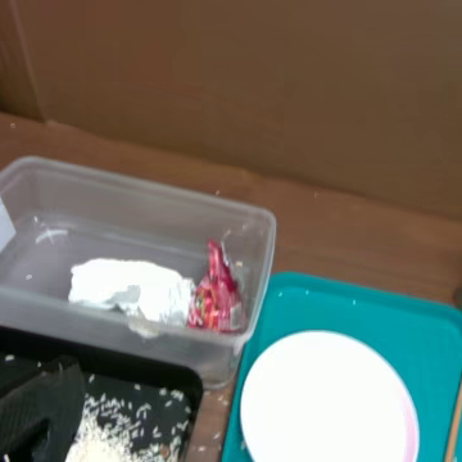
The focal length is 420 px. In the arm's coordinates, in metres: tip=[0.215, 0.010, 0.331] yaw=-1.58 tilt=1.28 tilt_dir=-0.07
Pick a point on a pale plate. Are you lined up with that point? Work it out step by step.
Pale plate: at (327, 408)
Spot straight below the gripper: below the image
Gap right in the image ≈ 0.121 m
Gap up in the image ≈ 0.150 m
Image right, in the arm's axes = (cos(yaw), sin(yaw)) = (cos(-1.58), sin(-1.58)) = (-0.009, -1.000)
Image up, in the arm's axes = (-sin(yaw), cos(yaw)) = (1.000, -0.009)
Move = gap right × image right + gap up × image up = 0.121 × (-0.009, -1.000) + 0.150 × (1.000, -0.009) = (0.149, -0.122) m
Goal = tip + move = (0.215, 0.010) + (0.149, -0.122) = (0.364, -0.112) m
Distance to move = √(0.149² + (-0.122)²) = 0.193 m
Lined up (within 0.02 m)? 0.193 ≥ 0.02, so no
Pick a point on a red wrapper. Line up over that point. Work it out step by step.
Red wrapper: at (216, 309)
Spot straight below the gripper: below the image
Gap right in the image ≈ -0.013 m
Gap up in the image ≈ 0.236 m
Image right, in the arm's axes = (cos(yaw), sin(yaw)) = (cos(-1.58), sin(-1.58)) = (-0.009, -1.000)
Image up, in the arm's axes = (-sin(yaw), cos(yaw)) = (1.000, -0.009)
Move = gap right × image right + gap up × image up = -0.013 × (-0.009, -1.000) + 0.236 × (1.000, -0.009) = (0.236, 0.011) m
Goal = tip + move = (0.215, 0.010) + (0.236, 0.011) = (0.451, 0.021) m
Distance to move = √(0.236² + 0.011²) = 0.236 m
Already lined up (within 0.02 m)? 0.236 ≥ 0.02, so no
